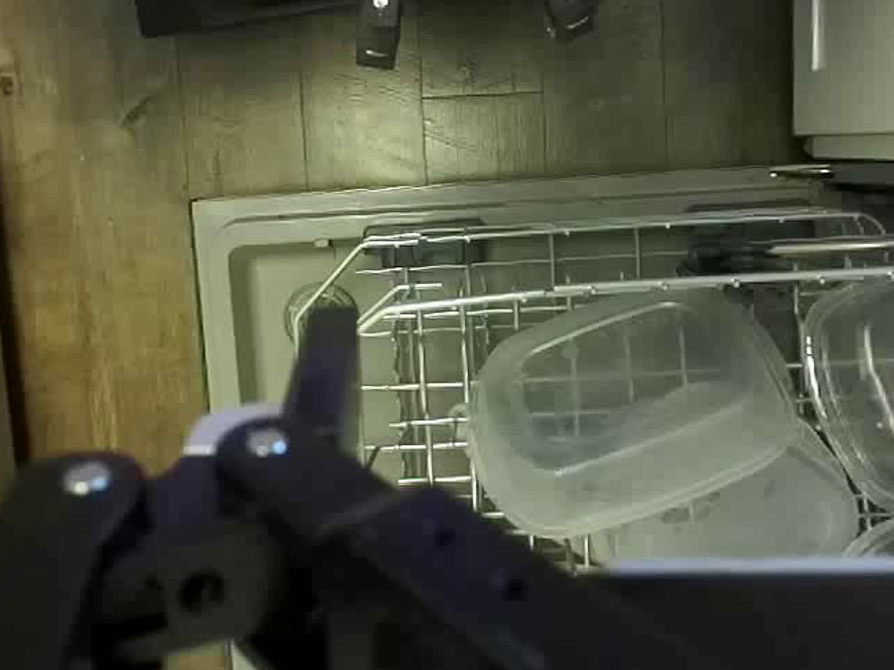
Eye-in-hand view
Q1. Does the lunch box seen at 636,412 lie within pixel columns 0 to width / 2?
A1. No.

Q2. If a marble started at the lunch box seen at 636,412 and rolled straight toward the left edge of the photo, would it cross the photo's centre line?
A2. Yes.

